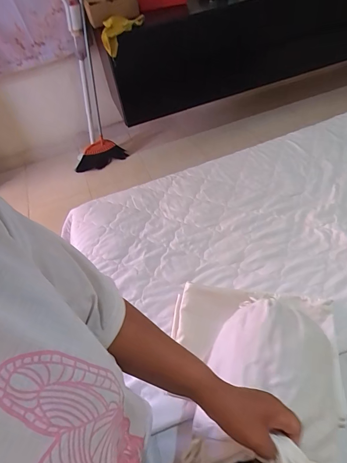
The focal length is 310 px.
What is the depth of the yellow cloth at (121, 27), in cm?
144.7
